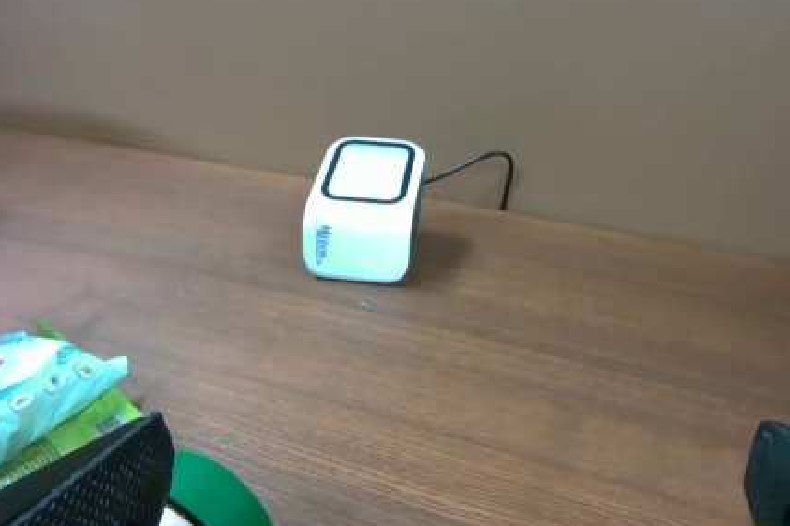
**If a robot sorting these two by position mixed up its rule and ordered them right-to-left instead of left-to-right, which comes first, the white scanner or the green lid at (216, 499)?**
the white scanner

**For a grab at the centre of this view, which way would the grab be too far relative to the green lid, left or right?**
right

